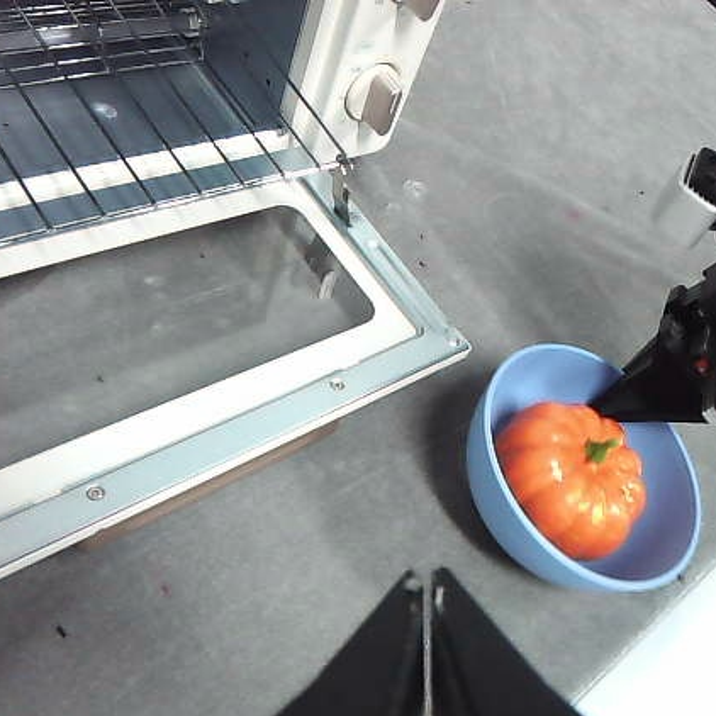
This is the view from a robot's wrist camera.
the bowl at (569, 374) lateral side relative to the gripper: Right
TCP approach distance the bowl: 32.3 centimetres
